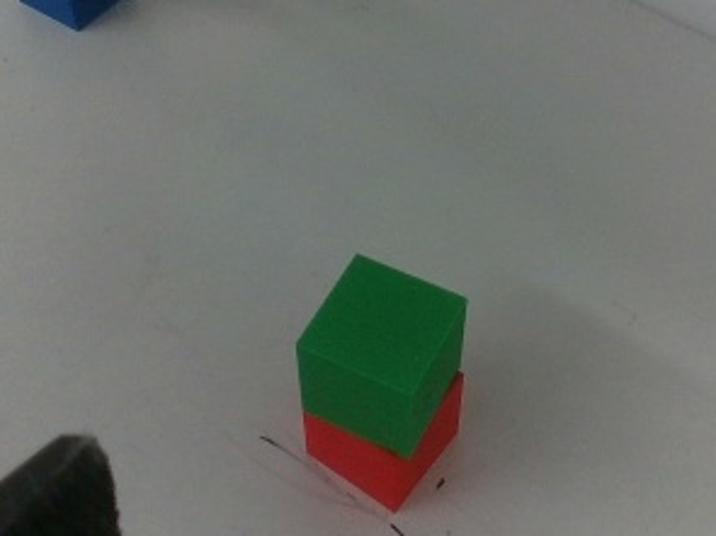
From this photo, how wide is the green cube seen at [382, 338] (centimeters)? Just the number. 6.0
